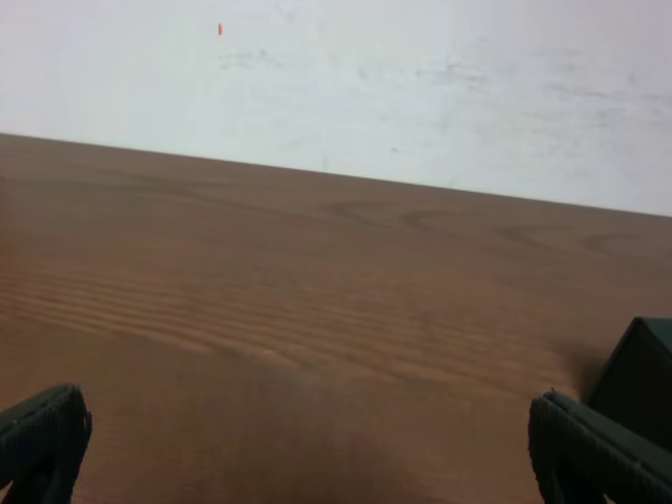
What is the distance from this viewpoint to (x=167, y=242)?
441 mm

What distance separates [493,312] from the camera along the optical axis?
402mm

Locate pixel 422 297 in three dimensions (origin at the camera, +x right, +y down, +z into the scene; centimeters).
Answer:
(7.6, 4.0, 41.0)

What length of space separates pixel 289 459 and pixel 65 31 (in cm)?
59.5

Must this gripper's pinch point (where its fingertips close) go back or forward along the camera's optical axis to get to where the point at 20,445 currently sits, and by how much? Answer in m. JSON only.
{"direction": "back", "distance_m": 0.023}

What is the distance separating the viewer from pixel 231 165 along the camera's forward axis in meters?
0.61

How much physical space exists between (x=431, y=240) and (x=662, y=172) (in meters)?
0.33

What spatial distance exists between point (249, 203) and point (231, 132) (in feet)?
0.46

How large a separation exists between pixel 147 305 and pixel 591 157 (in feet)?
1.79

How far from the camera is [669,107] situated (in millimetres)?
545

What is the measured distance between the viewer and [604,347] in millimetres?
378

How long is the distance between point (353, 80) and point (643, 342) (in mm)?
418

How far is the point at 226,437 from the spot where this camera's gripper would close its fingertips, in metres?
0.20

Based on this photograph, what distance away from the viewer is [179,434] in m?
0.27

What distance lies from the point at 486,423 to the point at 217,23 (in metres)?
0.52

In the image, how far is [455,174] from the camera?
0.61 meters

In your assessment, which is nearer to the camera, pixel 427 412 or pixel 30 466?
pixel 30 466

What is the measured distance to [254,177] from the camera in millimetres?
589

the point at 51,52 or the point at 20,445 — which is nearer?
the point at 20,445

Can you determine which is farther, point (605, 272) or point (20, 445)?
point (605, 272)

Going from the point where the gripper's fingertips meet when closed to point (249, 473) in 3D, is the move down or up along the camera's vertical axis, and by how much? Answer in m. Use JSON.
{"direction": "down", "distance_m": 0.092}

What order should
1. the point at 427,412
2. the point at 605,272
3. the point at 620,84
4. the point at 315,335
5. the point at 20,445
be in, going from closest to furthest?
the point at 20,445 < the point at 427,412 < the point at 315,335 < the point at 605,272 < the point at 620,84

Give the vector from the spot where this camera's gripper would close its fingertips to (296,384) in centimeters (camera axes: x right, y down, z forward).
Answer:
(-2.2, 5.7, 21.7)

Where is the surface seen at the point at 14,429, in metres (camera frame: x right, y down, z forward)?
(-0.052, 0.029, 0.070)

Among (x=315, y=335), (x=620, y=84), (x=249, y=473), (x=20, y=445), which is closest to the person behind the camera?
(x=20, y=445)

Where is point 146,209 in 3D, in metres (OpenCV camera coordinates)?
(-0.209, -0.047, 0.490)

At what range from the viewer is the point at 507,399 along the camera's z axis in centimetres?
32.2
